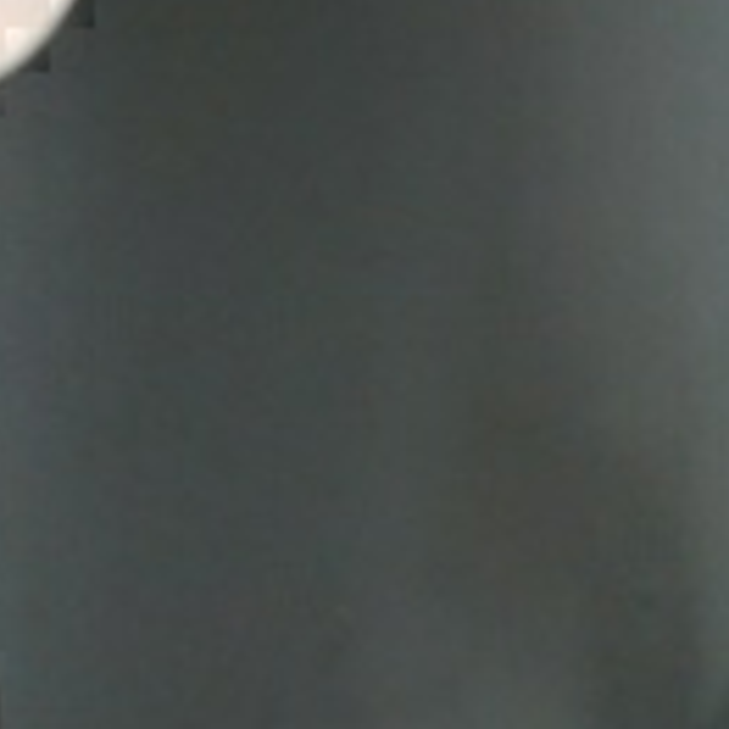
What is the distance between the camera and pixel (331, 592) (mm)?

226 mm

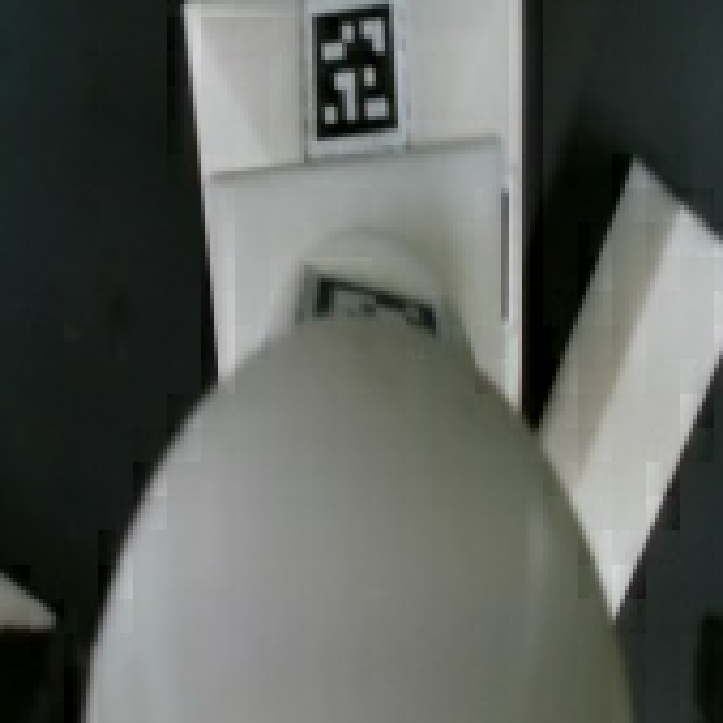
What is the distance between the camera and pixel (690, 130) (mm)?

187 mm

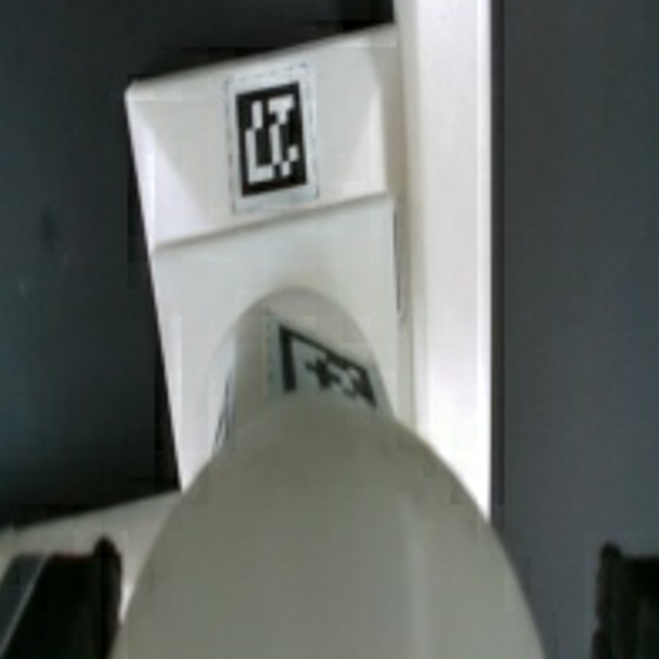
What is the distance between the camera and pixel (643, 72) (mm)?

186 mm

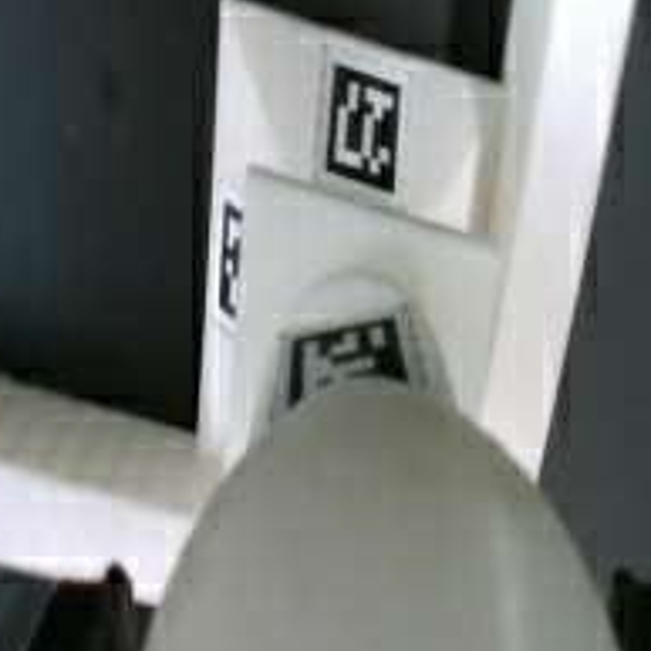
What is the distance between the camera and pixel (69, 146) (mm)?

171 mm

